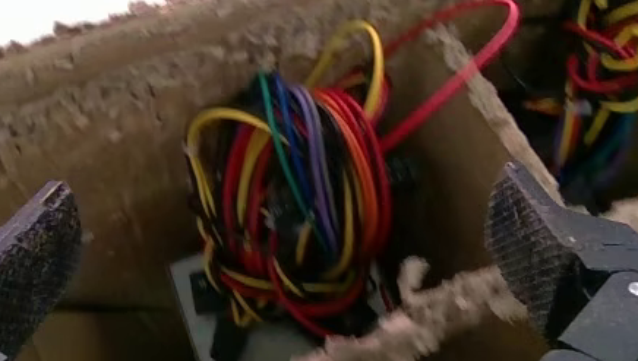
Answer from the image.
At which pixel can you see the small grey case, and how far away, in centimetres? Write "None" for anything that's not in the picture. -> column 256, row 335, 25cm
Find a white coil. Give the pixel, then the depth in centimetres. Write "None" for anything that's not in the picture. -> None
Please report the distance between the lens and the coil at column 299, row 171. Write "None" for anything that's not in the picture. -> The camera is 18cm from the coil at column 299, row 171.
